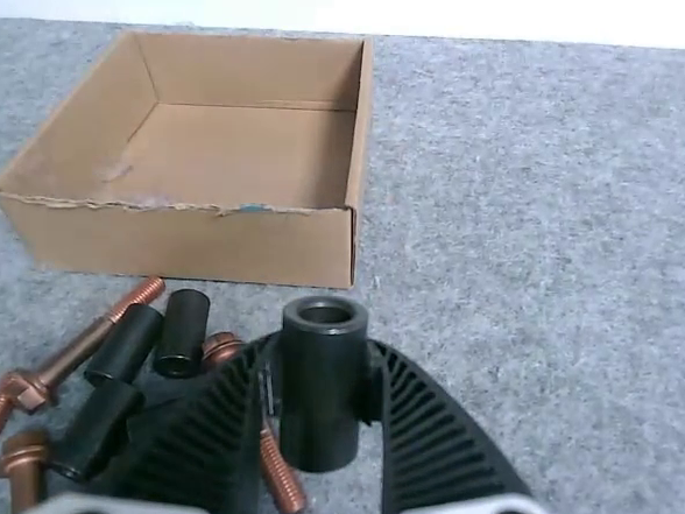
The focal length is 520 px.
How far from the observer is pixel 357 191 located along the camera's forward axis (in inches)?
8.38

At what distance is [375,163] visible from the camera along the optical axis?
0.309 metres

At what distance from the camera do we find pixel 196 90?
0.342m

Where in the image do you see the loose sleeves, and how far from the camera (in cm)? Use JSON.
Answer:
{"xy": [181, 332], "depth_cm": 21.4}

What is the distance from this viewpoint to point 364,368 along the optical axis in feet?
0.398

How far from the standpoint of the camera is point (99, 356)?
0.209m

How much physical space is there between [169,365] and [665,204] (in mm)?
262

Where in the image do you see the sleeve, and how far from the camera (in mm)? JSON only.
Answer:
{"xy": [311, 401], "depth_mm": 118}

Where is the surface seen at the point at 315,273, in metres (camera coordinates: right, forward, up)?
(-0.012, 0.235, -0.007)

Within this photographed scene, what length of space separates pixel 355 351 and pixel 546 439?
0.117 m

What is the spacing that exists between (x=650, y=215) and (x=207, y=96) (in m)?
0.273

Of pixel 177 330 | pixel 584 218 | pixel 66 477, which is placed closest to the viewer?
pixel 66 477

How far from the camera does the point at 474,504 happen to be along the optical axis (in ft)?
0.245

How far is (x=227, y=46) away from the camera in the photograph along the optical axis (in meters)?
0.317

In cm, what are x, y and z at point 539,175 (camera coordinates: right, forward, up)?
(11.3, 29.9, 4.7)

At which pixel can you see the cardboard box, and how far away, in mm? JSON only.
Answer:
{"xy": [183, 243], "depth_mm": 226}

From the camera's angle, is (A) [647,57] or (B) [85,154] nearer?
(B) [85,154]

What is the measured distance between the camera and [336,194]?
28.7cm

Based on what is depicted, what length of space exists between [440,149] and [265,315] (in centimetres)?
15.4

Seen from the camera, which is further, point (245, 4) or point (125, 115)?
point (245, 4)
